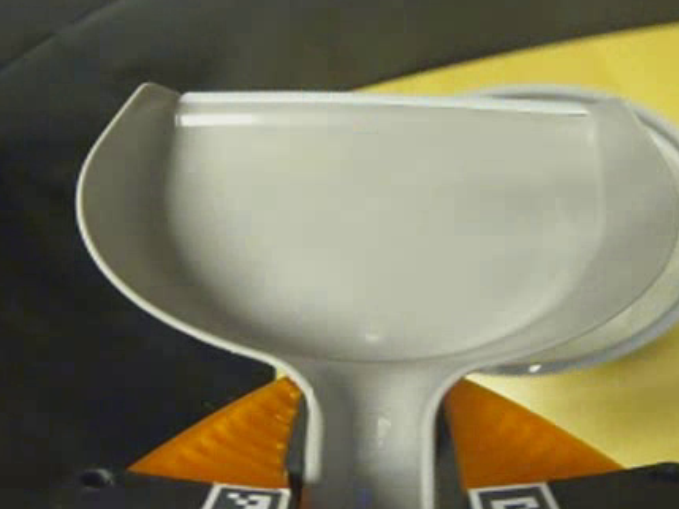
1. Along the viewing direction, how far away is the spot at pixel (292, 443) in centimetres?
Around 10.2 centimeters.
2. Using depth, how far is the spot at pixel (70, 484) from the spot at pixel (246, 460) in centimetres?
Around 3.7 centimeters.
3. If I'm looking through this camera, how far away is the spot at pixel (456, 430) in centimetres?
Around 10.6 centimeters.
